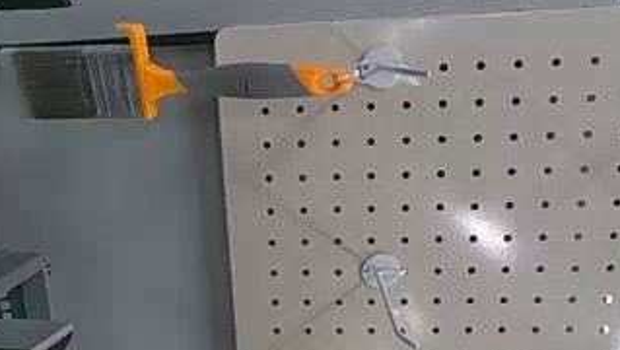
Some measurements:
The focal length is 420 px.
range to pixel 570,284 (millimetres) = 380
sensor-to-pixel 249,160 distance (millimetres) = 356
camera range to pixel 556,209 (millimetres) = 366
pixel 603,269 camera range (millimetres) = 377
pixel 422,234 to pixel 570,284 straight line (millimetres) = 136
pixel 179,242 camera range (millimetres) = 403
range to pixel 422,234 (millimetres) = 370
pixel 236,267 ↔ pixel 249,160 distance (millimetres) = 99
